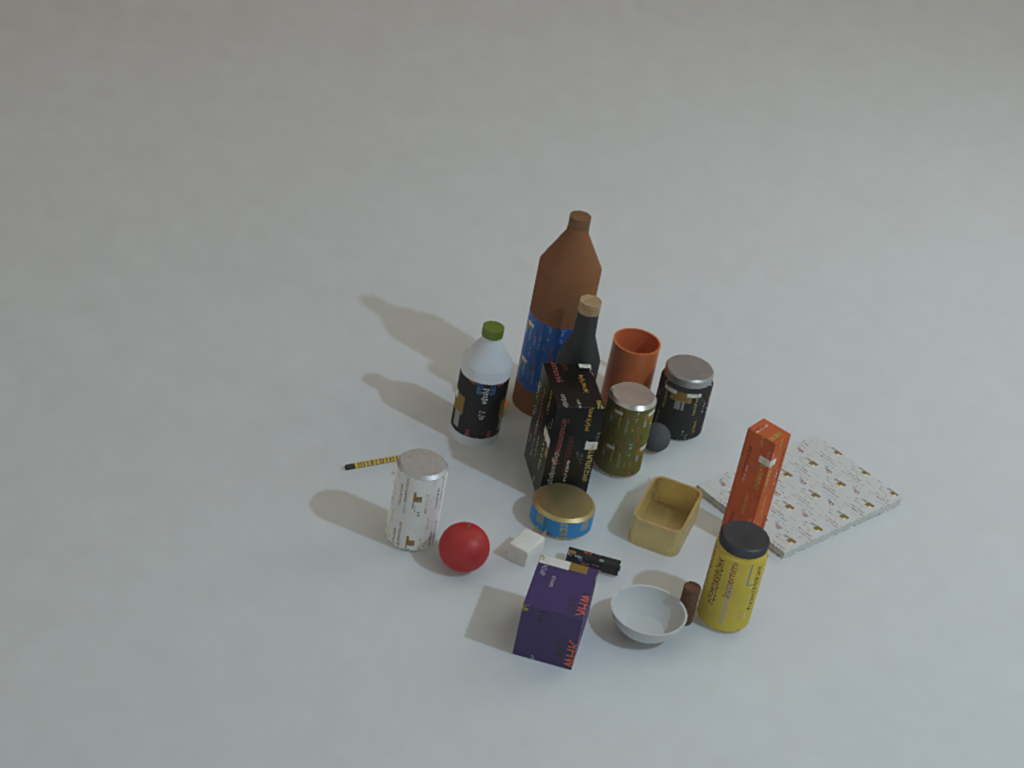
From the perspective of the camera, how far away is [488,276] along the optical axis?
3340 millimetres

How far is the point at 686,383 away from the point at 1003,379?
62.5 centimetres

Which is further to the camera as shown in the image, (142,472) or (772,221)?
(772,221)

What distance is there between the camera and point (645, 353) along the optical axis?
3.082 metres

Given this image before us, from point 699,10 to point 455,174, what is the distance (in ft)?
3.179

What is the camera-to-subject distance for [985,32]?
4486 millimetres

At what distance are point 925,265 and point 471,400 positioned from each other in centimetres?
104.2

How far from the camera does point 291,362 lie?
3056mm

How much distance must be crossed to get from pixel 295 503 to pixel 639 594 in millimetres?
465

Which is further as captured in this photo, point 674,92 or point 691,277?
point 674,92

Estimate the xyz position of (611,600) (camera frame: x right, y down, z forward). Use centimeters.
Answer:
(12.5, 27.1, 267.4)

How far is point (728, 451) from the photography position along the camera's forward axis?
304.9cm

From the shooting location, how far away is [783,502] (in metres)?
2.947

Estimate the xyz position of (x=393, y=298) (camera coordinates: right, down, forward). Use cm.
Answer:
(-18.0, -13.0, 324.2)

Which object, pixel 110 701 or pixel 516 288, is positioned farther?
pixel 516 288

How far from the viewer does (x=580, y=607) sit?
2578mm

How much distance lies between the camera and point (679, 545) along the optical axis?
282.0cm
